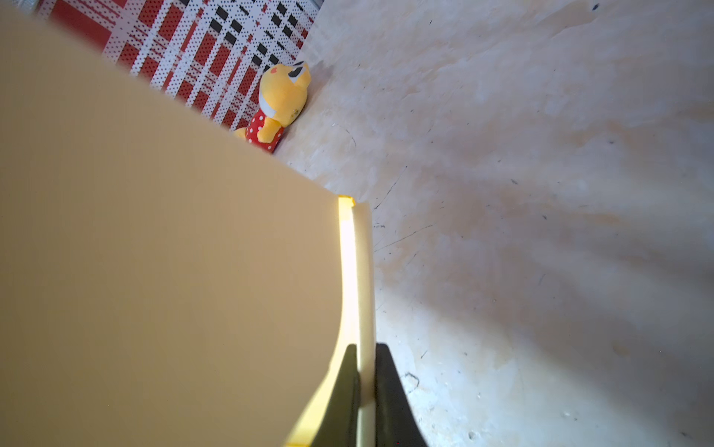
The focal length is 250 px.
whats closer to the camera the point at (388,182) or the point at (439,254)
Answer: The point at (439,254)
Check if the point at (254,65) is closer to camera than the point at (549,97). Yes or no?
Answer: No
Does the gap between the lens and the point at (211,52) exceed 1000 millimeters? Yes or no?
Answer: No
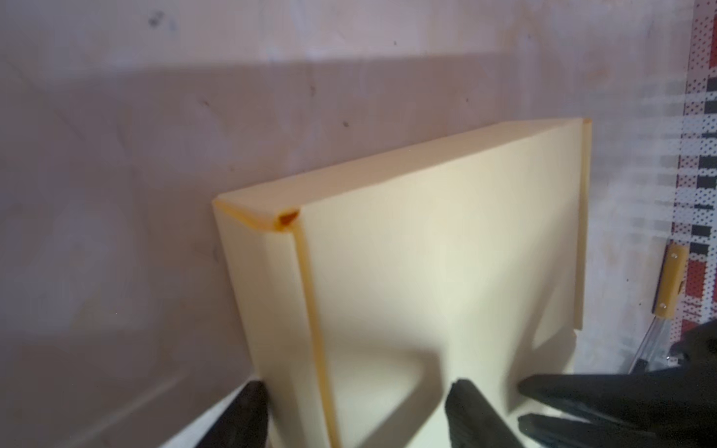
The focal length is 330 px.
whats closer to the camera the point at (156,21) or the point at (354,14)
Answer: The point at (156,21)
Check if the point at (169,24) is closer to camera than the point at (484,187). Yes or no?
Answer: Yes
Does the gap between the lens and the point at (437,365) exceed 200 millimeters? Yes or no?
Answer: No
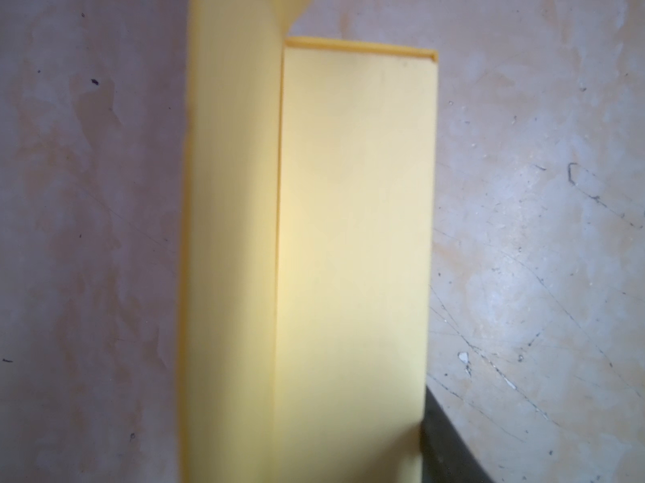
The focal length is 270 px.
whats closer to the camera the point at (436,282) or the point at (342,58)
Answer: The point at (342,58)
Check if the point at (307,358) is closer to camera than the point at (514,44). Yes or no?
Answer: Yes
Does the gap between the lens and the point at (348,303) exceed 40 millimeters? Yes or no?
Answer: Yes
